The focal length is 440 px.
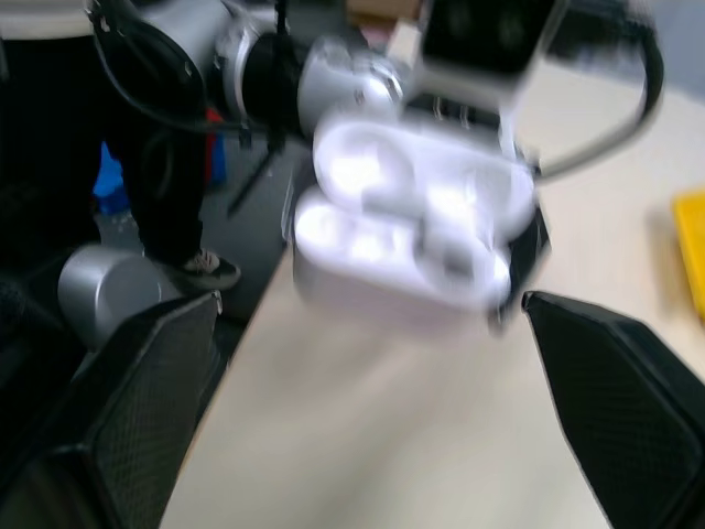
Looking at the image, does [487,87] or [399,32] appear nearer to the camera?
[487,87]

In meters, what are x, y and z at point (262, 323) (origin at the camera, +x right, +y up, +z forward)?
(-0.048, -0.035, 0.251)

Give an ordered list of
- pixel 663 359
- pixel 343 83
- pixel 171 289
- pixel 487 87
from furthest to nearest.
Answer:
pixel 171 289
pixel 343 83
pixel 487 87
pixel 663 359

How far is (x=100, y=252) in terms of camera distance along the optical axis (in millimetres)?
361

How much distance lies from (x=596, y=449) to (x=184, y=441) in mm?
74

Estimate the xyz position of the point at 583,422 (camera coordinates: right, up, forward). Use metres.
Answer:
(0.044, -0.029, 0.079)

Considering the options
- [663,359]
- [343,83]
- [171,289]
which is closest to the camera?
[663,359]

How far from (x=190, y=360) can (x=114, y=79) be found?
260 mm

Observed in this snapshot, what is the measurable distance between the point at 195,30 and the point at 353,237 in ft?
0.79

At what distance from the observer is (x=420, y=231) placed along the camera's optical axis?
101 mm

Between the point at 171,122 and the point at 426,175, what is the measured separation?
0.24 meters

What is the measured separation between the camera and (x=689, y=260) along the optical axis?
0.33 m

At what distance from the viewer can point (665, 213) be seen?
1.248ft

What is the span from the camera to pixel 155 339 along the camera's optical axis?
0.229 feet

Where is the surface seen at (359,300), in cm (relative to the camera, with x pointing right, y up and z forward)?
(0.3, -0.9, 10.5)

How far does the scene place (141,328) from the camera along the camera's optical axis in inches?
2.80

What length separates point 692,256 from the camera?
1.065 ft

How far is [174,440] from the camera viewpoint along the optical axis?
0.249 ft

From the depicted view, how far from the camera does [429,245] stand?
10.0cm

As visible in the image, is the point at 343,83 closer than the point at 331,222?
No

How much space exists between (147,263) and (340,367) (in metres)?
0.24

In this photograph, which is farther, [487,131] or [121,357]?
[487,131]

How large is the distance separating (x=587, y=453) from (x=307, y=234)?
7.0 cm
